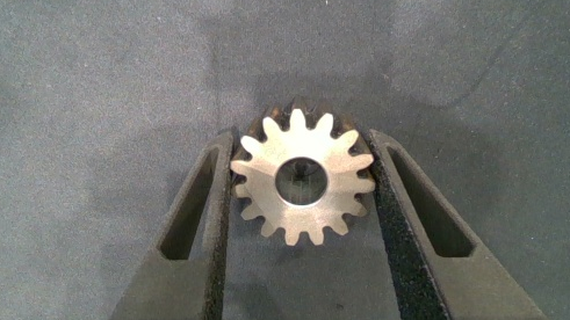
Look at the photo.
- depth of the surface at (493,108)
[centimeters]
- 12.3 centimeters
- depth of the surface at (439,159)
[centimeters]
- 12.9 centimeters
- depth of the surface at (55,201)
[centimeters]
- 14.5 centimeters
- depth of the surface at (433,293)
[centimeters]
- 7.1 centimeters
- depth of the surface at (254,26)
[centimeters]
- 12.0 centimeters
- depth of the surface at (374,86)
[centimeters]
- 12.3 centimeters
